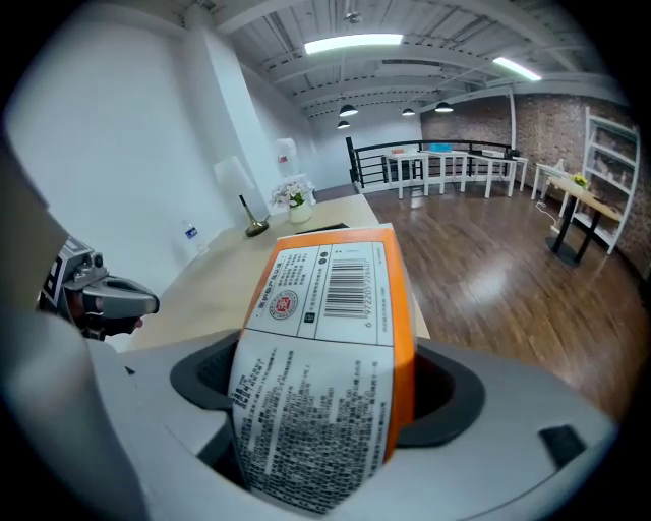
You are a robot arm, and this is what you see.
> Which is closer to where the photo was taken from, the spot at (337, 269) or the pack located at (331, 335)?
pack located at (331, 335)
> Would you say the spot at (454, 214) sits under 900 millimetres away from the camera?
no
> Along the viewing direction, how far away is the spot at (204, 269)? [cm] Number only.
59.8
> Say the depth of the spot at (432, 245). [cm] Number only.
138.3
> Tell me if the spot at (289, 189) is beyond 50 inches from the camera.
no
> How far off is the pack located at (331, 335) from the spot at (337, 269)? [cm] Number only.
3.5
